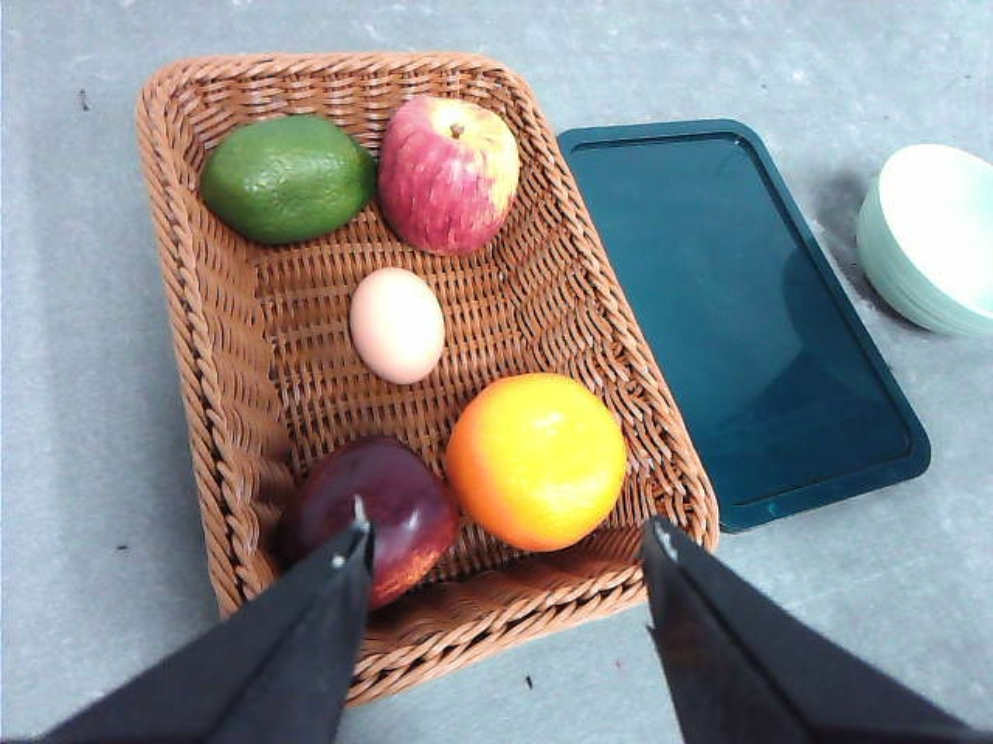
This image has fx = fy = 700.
> Which image direction, right or left, takes a centred tool away from the wicker basket seen at <276, 386>?
A) right B) left
A)
> If the green fruit seen at <284, 179> were spun around to face directly toward the red-yellow apple seen at <450, 163>, which side of the picture would it be facing, right or left?
A) left B) right
B)
> After flipping this image so left swaps with right, is the wicker basket seen at <276, 386> on the right or left?
A) right B) left
A)
